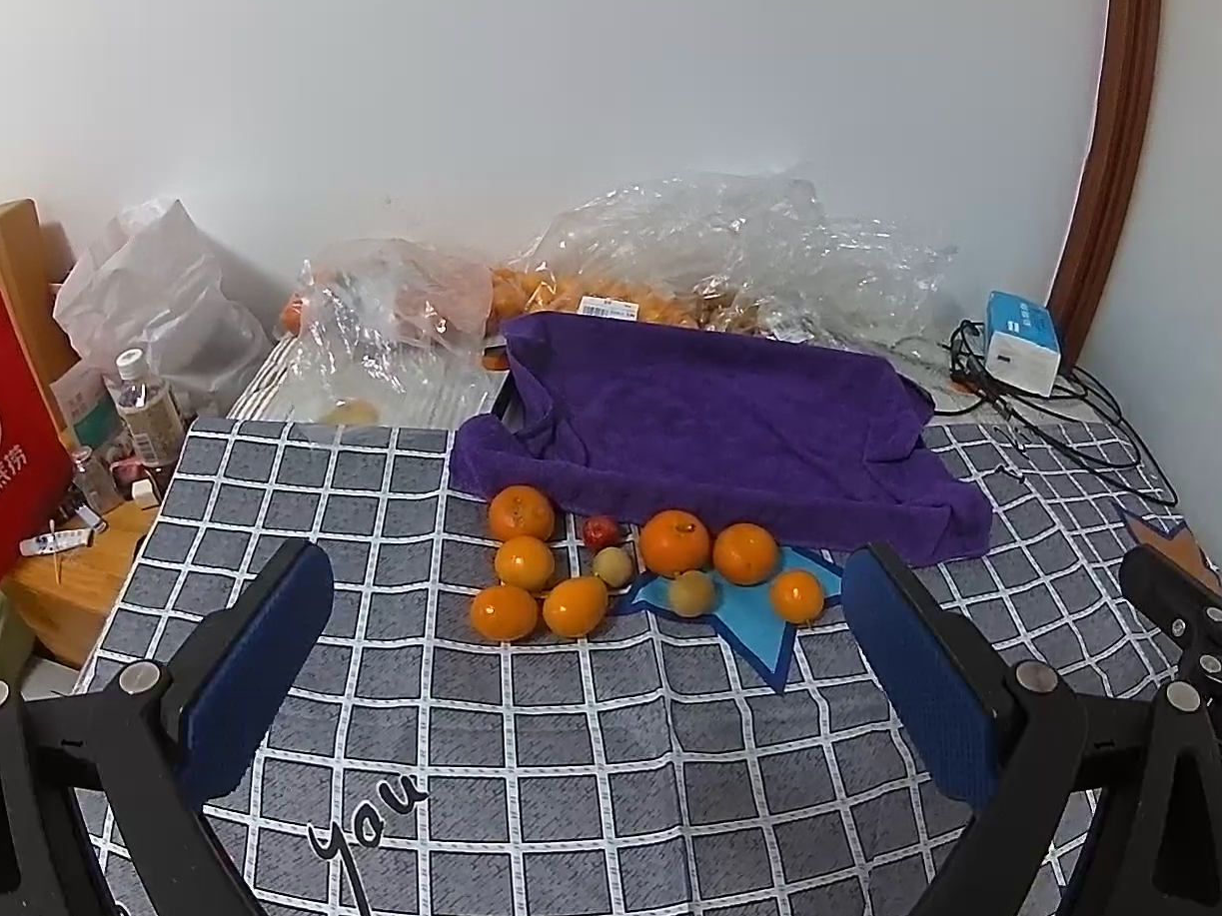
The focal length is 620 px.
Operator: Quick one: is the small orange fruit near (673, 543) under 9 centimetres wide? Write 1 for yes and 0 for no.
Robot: 1
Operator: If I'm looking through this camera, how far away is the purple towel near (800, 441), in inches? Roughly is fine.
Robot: 19 inches
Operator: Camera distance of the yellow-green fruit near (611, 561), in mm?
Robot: 347 millimetres
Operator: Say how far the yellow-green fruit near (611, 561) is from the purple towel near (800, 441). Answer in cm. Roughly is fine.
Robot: 21 centimetres
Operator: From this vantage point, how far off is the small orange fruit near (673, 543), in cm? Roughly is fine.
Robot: 35 centimetres
